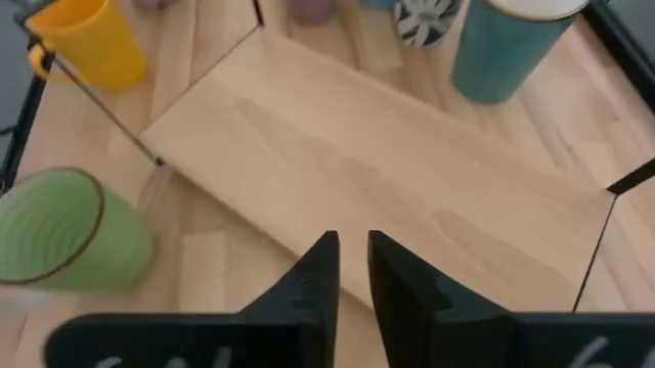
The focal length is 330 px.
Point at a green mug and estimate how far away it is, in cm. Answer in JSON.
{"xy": [76, 239], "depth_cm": 22.9}
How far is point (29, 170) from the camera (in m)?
0.38
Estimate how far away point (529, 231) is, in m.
0.27
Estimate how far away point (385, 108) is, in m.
0.34
